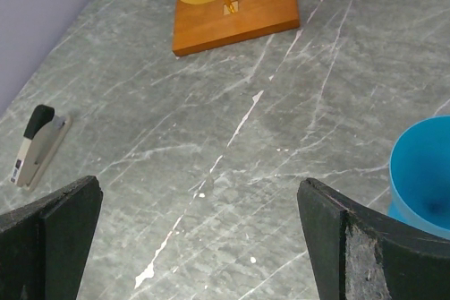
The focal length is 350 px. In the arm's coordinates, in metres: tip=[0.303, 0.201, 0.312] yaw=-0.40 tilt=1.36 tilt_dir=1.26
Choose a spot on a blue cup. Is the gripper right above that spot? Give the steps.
Blue cup: pixel (444, 175)
Spot straight below the gripper: (311, 264)
Gap right in the image ≈ 0.135 m
Gap up in the image ≈ 0.059 m
Image right, in the arm's axes = (cos(yaw), sin(yaw)) = (cos(-0.40), sin(-0.40)) = (0.921, -0.389)
Image up, in the arm's axes = (-sin(yaw), cos(yaw)) = (0.389, 0.921)
Move = gap right × image right + gap up × image up = 0.135 × (0.921, -0.389) + 0.059 × (0.389, 0.921) = (0.147, 0.002) m
Target = tip + move = (0.303, 0.201) + (0.147, 0.002) = (0.450, 0.203) m
Length of the move = √(0.147² + 0.002²) = 0.147 m
Lined up (within 0.02 m)? 0.147 ≥ 0.02, so no
